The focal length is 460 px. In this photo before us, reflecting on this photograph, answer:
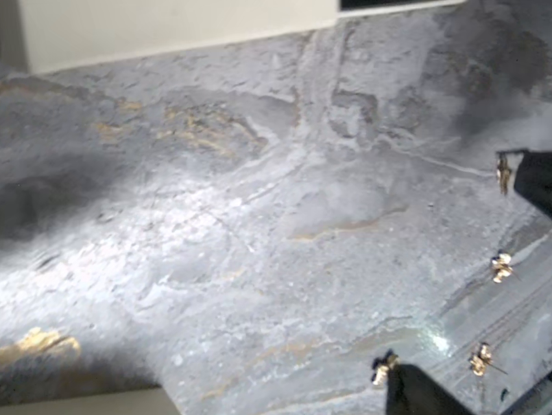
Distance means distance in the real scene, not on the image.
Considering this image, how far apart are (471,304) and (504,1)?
140 mm

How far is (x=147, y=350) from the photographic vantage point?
15.4 centimetres

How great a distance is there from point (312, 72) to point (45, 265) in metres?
0.107

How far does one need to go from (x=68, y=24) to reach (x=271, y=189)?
10.1 centimetres

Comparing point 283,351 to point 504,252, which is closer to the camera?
point 283,351

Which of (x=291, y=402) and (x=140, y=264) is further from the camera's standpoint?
(x=291, y=402)

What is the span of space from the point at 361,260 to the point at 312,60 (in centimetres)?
8.4

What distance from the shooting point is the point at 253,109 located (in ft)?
0.506

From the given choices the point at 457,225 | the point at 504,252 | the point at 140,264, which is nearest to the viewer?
the point at 140,264

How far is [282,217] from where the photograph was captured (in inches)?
6.90

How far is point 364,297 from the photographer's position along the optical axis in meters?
0.217

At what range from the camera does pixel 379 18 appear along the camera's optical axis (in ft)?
0.590

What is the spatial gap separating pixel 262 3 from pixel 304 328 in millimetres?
129

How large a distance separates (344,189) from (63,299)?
11.2 centimetres

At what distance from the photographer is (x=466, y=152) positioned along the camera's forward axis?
0.778 ft

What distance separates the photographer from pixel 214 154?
0.149m

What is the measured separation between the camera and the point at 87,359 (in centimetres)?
14.1

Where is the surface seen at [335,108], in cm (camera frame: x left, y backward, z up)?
(-2.1, -17.7, 3.5)

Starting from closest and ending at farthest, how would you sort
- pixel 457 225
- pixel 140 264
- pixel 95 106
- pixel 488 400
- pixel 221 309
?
pixel 95 106 < pixel 140 264 < pixel 221 309 < pixel 457 225 < pixel 488 400

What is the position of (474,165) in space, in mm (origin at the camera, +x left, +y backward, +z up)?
(-90, -244, 21)

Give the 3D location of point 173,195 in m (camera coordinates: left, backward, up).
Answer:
(0.033, -0.144, 0.004)

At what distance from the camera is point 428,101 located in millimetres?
210

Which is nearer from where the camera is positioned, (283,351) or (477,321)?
(283,351)
